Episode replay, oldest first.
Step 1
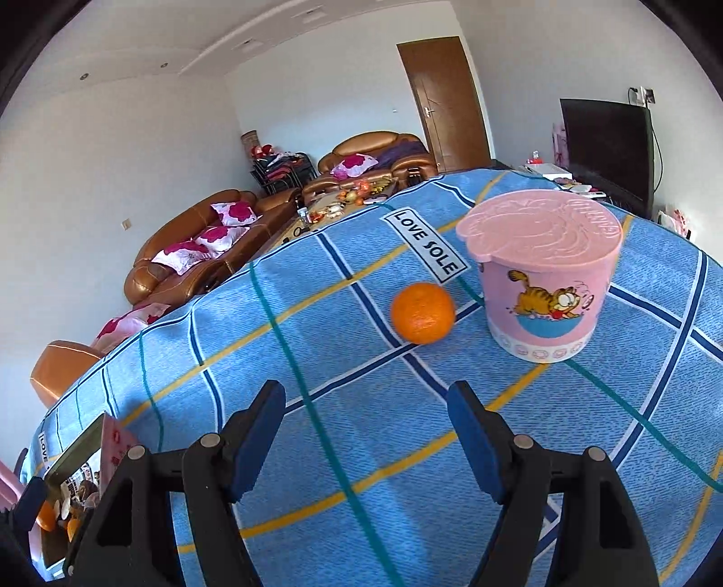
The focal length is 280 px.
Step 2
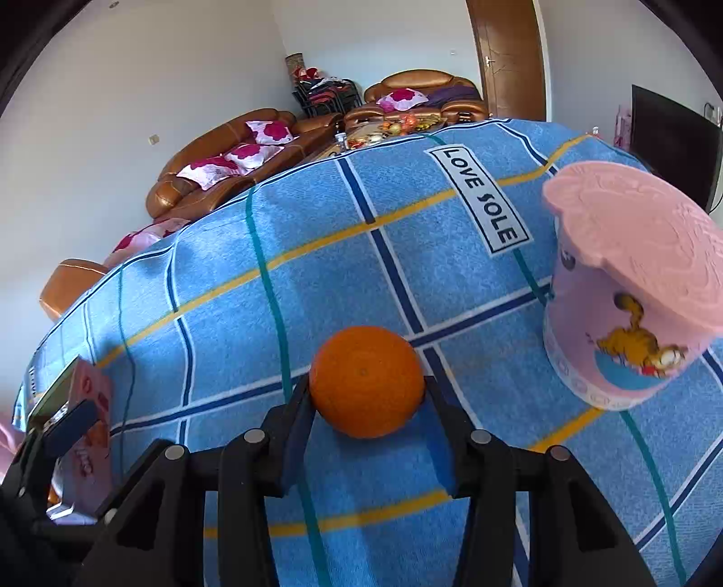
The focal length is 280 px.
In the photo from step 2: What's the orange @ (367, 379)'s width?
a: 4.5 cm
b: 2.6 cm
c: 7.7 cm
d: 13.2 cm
a
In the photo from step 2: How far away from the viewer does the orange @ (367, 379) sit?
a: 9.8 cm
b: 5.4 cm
a
